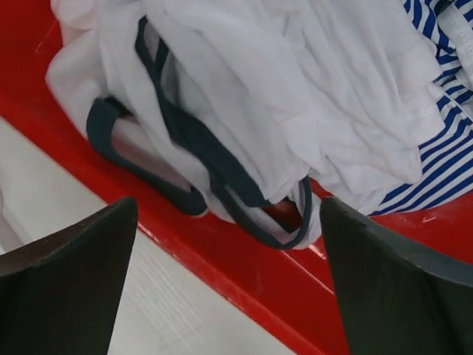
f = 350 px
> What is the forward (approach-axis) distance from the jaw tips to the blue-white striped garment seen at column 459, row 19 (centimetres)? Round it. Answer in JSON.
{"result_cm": 11}
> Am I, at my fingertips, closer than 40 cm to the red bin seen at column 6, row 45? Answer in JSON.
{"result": true}
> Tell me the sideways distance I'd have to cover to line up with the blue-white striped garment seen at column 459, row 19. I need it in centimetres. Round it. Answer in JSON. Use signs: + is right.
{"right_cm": 13}
